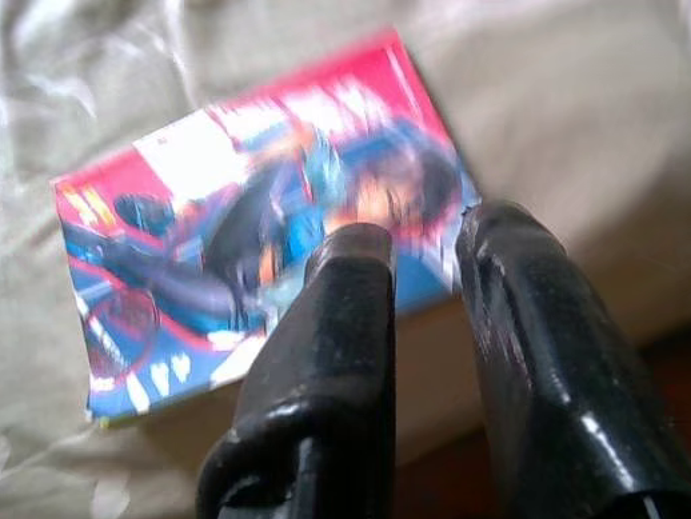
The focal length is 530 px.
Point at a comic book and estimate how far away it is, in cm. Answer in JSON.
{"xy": [192, 232], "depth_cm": 28.0}
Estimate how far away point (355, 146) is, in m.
0.283
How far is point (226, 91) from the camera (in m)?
0.307
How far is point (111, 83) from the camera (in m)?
0.318
